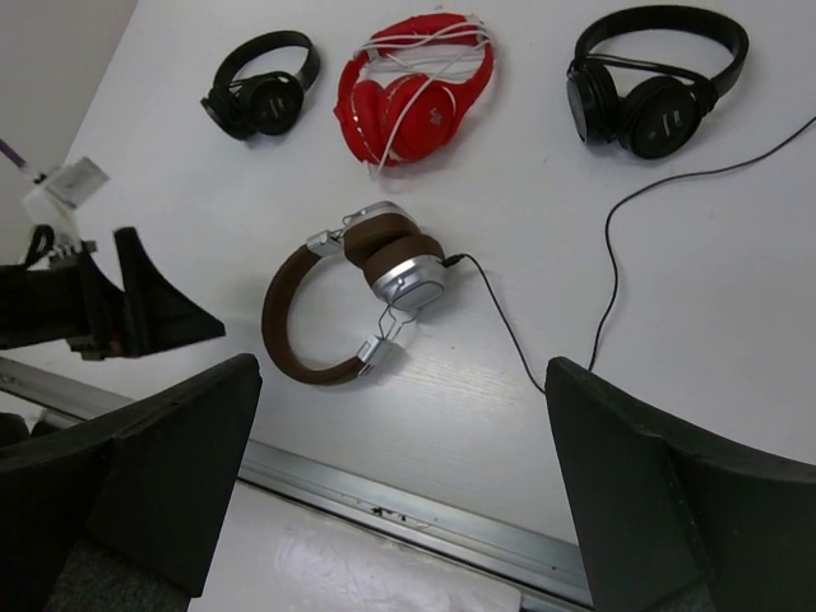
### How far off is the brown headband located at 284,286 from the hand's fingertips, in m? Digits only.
0.41

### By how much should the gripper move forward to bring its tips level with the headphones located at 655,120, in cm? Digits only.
31

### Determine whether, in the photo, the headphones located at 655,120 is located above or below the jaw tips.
above

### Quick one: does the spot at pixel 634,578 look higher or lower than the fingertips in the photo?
lower

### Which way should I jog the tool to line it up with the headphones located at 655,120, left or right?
right

